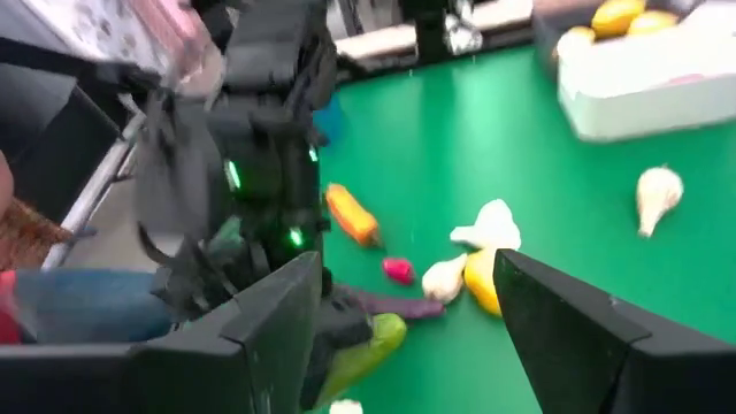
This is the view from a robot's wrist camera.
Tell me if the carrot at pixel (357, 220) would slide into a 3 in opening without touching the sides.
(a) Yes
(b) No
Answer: (a)
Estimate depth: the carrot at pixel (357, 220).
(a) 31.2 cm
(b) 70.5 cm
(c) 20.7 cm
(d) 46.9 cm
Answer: (d)
